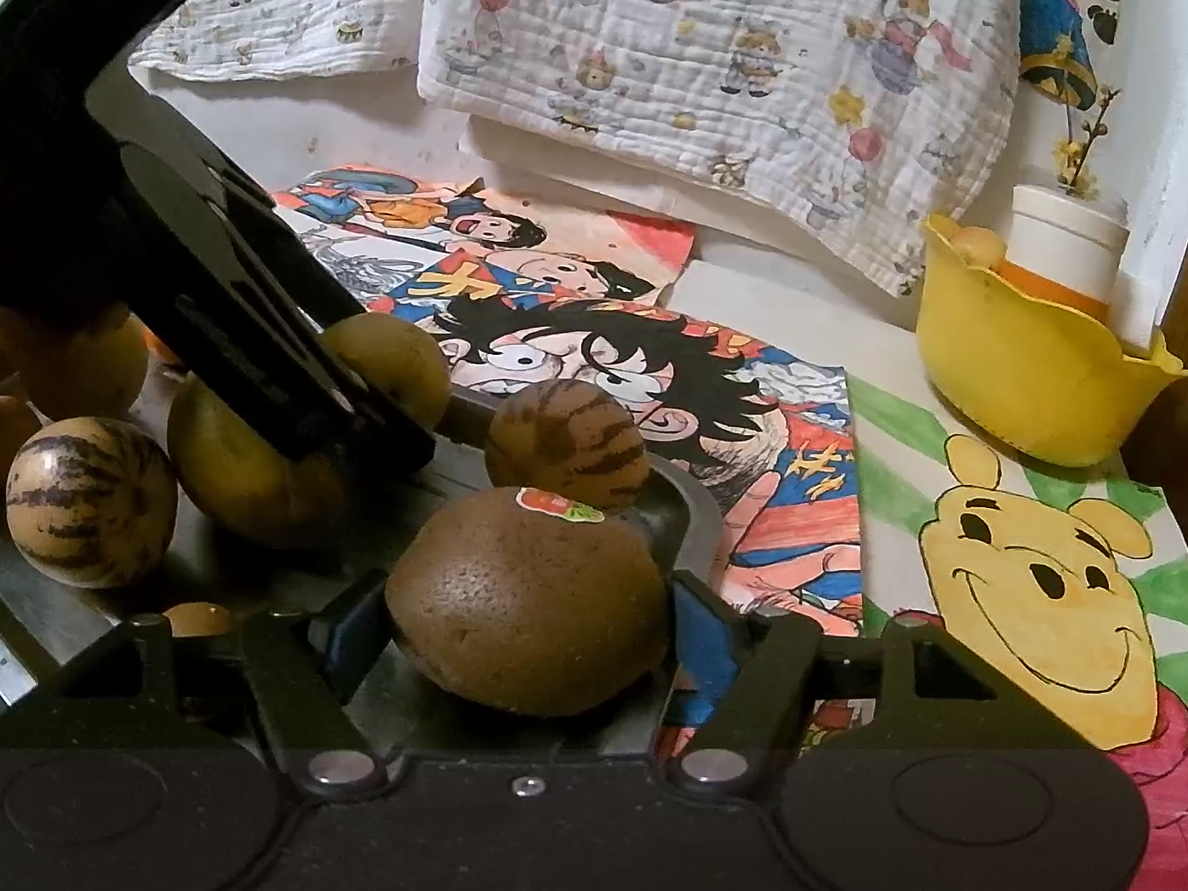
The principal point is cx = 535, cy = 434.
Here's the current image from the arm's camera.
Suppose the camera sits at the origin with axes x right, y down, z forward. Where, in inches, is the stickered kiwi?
0.0, 1.2, 4.3
